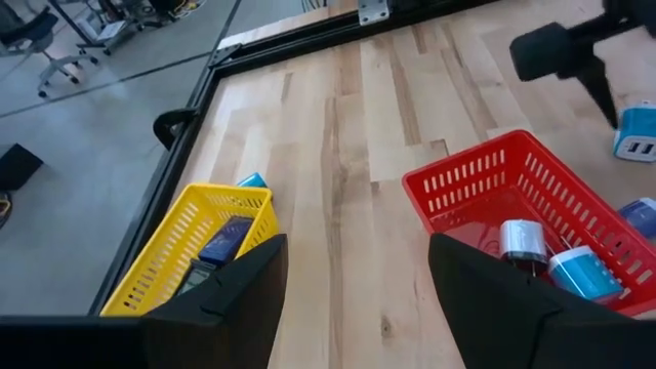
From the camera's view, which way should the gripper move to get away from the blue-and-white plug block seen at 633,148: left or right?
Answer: left
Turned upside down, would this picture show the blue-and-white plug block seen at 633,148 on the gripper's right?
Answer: no
